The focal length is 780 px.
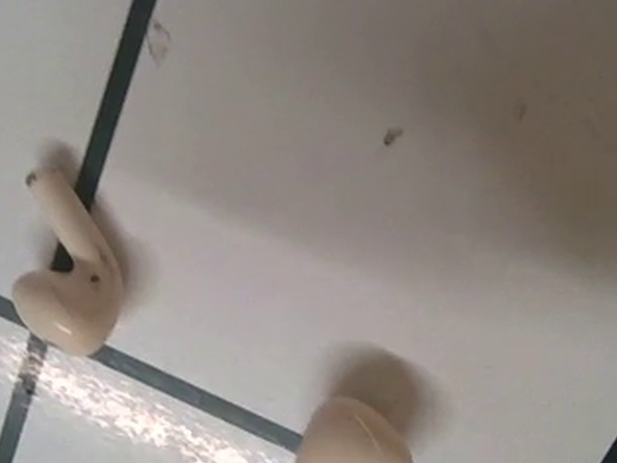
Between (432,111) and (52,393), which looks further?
(52,393)

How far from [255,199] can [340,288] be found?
2.0cm

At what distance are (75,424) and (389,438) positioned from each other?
0.198 feet

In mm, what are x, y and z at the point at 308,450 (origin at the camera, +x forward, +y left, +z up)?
(129, 0, -36)

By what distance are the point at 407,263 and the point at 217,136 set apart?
37 mm

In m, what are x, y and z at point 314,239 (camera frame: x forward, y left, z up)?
(0.128, -0.001, -0.001)

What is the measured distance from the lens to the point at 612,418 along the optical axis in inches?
5.01

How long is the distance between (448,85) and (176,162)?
0.045 metres

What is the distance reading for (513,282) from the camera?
12.4 centimetres

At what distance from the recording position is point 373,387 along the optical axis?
0.133 metres

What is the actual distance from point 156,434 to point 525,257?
73mm

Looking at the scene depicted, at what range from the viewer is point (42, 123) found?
13.1 cm

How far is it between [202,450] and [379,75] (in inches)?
2.91

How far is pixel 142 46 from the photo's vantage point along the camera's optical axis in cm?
12.5

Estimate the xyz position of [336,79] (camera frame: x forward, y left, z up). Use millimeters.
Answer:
(121, -4, 23)

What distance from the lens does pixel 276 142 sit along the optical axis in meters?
0.125

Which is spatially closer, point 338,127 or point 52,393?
point 338,127

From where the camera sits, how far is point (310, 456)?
128mm

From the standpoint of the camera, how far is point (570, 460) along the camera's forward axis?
13.0 cm

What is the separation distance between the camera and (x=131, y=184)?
5.15 inches
